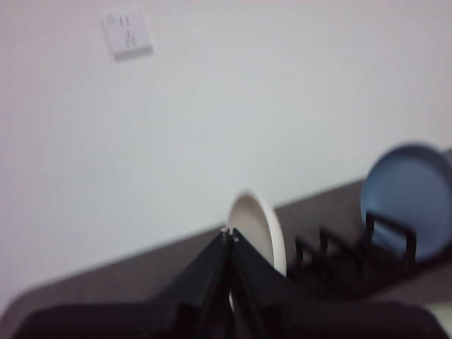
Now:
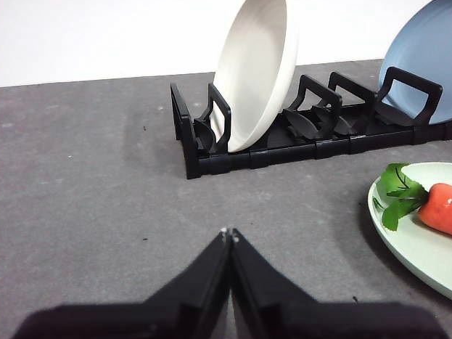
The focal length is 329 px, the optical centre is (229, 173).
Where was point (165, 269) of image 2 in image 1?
out of view
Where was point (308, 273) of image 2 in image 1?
out of view
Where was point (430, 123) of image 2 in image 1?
[416, 262]
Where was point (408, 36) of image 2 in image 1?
[372, 182]
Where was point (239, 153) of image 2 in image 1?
hidden
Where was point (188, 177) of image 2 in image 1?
out of view
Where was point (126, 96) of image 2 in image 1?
[151, 275]
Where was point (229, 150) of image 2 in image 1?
hidden
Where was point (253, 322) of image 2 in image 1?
on the gripper
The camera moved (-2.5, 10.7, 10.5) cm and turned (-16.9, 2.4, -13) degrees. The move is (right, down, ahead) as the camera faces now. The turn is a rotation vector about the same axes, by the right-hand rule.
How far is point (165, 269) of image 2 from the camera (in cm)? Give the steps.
Same point in image 1: out of view, so can't triangulate
Depth by eye: about 27.4 cm
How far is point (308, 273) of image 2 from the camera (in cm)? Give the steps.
Same point in image 1: out of view, so can't triangulate
Depth by eye: about 27.0 cm
